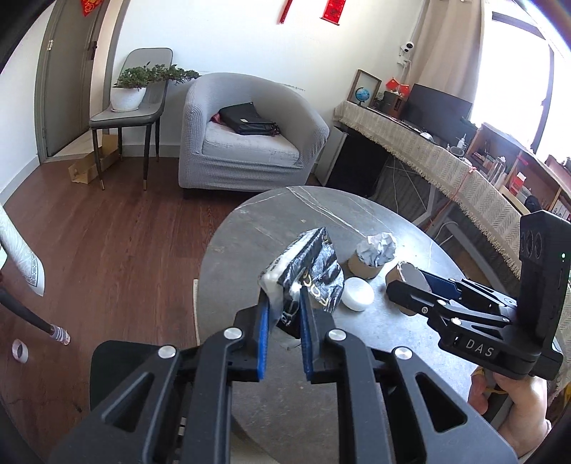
> Can you tell how far the grey armchair located at x=246, y=143 is from the camera?
about 0.940 meters
> Estimate the distance that separates the grey armchair located at x=246, y=143 and the potted plant located at x=136, y=96.
about 0.710 meters
> Farther one, the surface at x=389, y=132 or the black tissue pack located at x=311, y=264?
the surface at x=389, y=132
> The long cloth-covered desk located at x=446, y=161 — depth?
about 0.751 meters
> What is the depth separation between the surface at x=439, y=371 and the surface at x=303, y=67, the farther of the two?
about 1.035 meters
